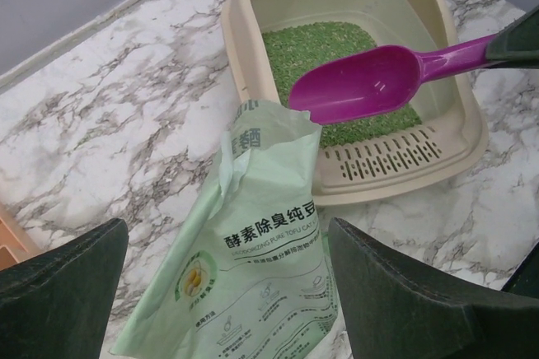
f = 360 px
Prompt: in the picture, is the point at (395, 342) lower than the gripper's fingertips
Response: Yes.

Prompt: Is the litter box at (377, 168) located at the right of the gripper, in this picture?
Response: Yes.

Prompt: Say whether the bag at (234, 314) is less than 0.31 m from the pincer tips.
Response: Yes.

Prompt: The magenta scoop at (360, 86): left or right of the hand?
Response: Right.

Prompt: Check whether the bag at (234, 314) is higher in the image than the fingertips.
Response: No.

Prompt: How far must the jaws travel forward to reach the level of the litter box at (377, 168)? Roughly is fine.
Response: 19 cm.

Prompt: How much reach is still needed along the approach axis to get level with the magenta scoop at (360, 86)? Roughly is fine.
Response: 20 cm.

